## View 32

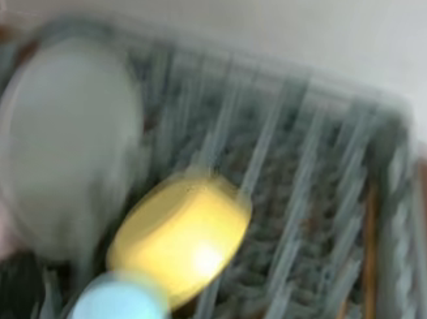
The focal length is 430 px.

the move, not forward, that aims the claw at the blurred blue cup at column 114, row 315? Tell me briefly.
8.1 centimetres left and 14.2 centimetres down, roughly.

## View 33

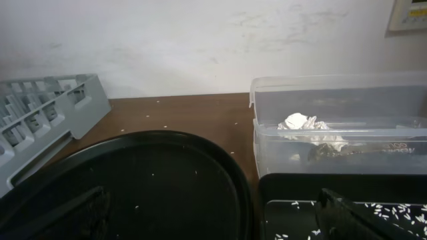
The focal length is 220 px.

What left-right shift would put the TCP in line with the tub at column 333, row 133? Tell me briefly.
Approximately 13.9 centimetres right.

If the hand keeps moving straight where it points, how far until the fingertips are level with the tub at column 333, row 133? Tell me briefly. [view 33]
14.7 centimetres.

